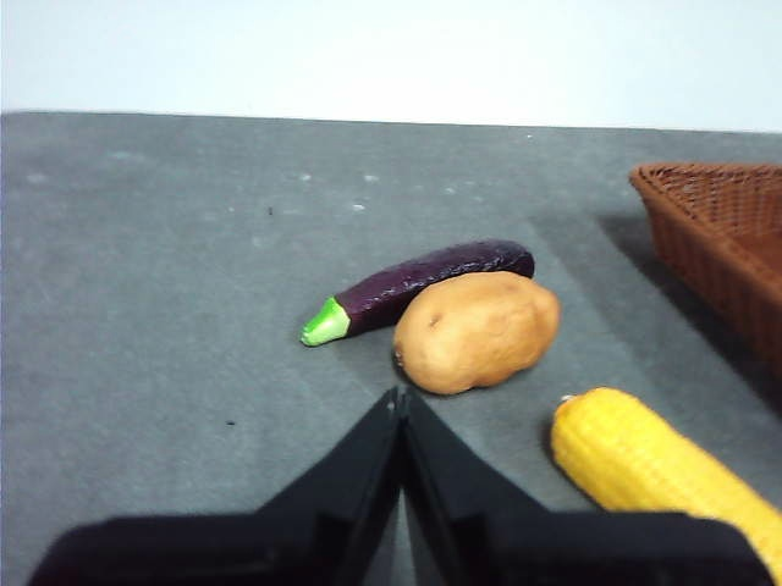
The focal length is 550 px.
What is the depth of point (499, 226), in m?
0.490
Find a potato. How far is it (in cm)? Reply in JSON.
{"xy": [477, 329], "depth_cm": 27.8}
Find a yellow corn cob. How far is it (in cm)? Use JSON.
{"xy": [615, 446], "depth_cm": 23.3}
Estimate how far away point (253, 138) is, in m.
0.635
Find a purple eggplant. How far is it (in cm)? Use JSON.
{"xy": [375, 302], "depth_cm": 33.3}
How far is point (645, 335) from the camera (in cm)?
36.8
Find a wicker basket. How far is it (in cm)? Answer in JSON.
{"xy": [723, 247], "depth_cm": 34.1}
